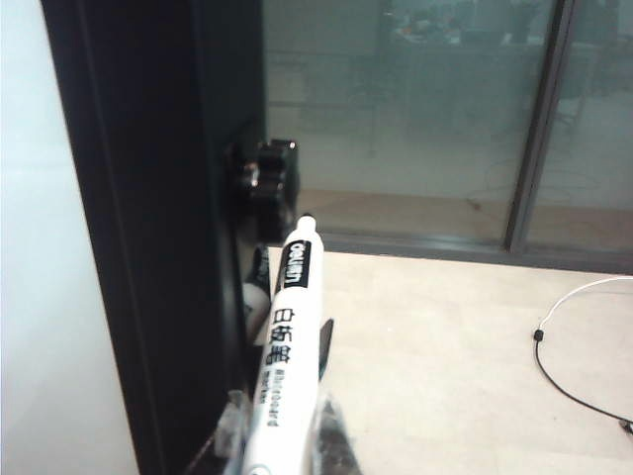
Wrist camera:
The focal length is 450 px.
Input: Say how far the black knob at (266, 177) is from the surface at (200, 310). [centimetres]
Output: My estimate is 3.0 cm.
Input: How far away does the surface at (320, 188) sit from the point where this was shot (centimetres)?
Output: 179.1 cm, roughly.
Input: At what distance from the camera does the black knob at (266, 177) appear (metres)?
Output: It's roughly 0.090 m from the lens.
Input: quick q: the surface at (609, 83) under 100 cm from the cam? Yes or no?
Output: No
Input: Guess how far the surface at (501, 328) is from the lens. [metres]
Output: 1.572 m or so.
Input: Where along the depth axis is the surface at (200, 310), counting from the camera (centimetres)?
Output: 9.1 cm.
